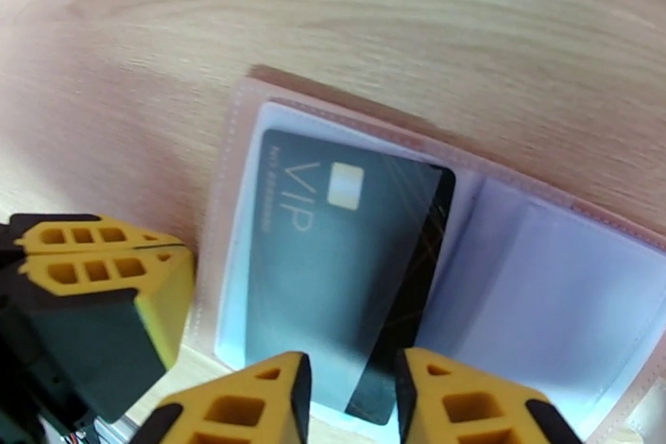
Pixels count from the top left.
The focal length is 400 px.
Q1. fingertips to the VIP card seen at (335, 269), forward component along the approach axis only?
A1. 25 millimetres.

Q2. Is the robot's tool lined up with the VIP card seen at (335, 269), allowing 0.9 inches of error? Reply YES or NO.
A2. YES.

